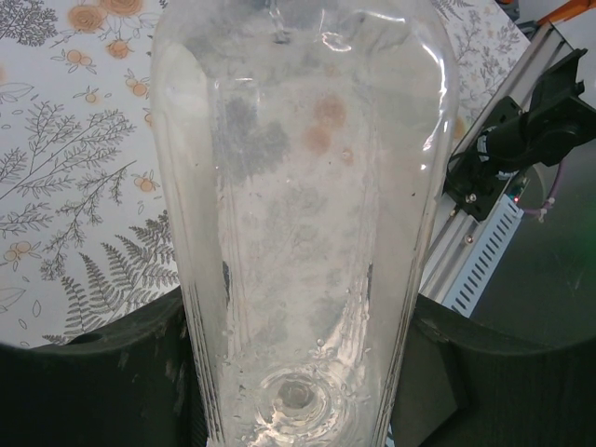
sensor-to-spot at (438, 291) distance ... 41.4cm
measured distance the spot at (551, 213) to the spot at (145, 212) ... 52.9cm
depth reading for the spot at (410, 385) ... 8.7cm
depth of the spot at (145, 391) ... 6.8cm
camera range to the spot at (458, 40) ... 51.8cm
